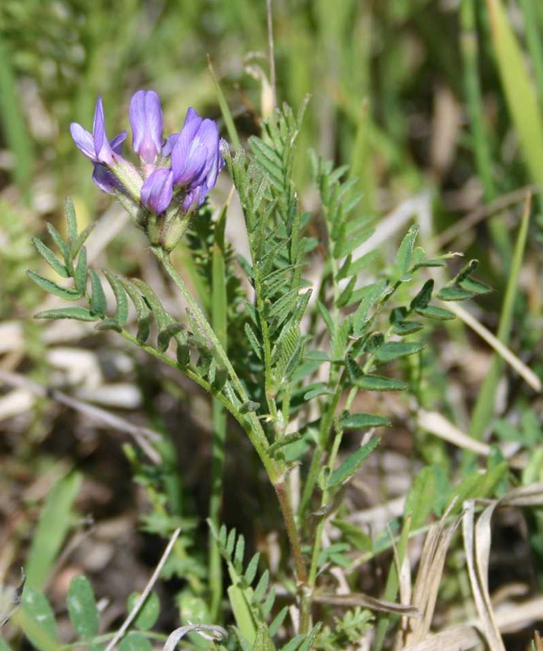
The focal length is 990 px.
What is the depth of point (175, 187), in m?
0.14
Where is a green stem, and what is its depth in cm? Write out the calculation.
Position in the image: (291, 531)
Endpoints: (279, 479), (303, 583)
Apparent size = sqrt((303 - 279)^2 + (583 - 479)^2) = 107 px
Physical size ≈ 1.6 cm
Depth = focal length * physical size / apparent size = 990 * 1.6 / 107 = 14.8 cm
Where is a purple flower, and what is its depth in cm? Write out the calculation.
Position in the image: (196, 154)
Endpoints: (195, 111), (202, 200)
Apparent size = sqrt((202 - 195)^2 + (200 - 111)^2) = 89 px
Physical size ≈ 1.3 cm
Depth = focal length * physical size / apparent size = 990 * 1.3 / 89 = 14.5 cm
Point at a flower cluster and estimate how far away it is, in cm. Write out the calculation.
Position in the image: (157, 168)
Endpoints: (96, 109), (198, 208)
Apparent size = sqrt((198 - 96)^2 + (208 - 109)^2) = 142 px
Physical size ≈ 2.1 cm
Depth = focal length * physical size / apparent size = 990 * 2.1 / 142 = 14.6 cm
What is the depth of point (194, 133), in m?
0.14
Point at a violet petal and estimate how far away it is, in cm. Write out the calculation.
Position in the image: (146, 124)
Endpoints: (144, 90), (148, 163)
Apparent size = sqrt((148 - 144)^2 + (163 - 90)^2) = 73 px
Physical size ≈ 1.1 cm
Depth = focal length * physical size / apparent size = 990 * 1.1 / 73 = 14.9 cm
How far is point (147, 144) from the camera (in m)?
0.15
